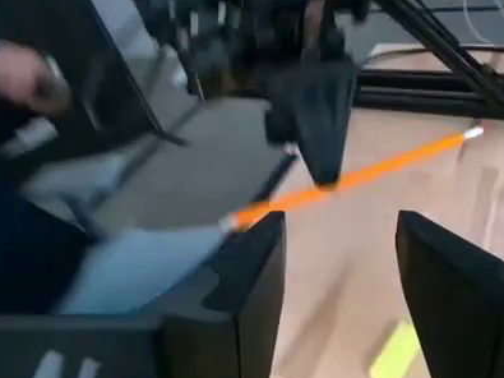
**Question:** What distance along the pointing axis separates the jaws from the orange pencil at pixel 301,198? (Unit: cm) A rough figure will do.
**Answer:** Around 31 cm to go.

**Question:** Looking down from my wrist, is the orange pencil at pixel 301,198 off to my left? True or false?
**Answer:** True.

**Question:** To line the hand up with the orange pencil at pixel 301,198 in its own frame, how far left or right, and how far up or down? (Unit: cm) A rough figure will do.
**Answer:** The gripper should go 2 cm left and 15 cm down.

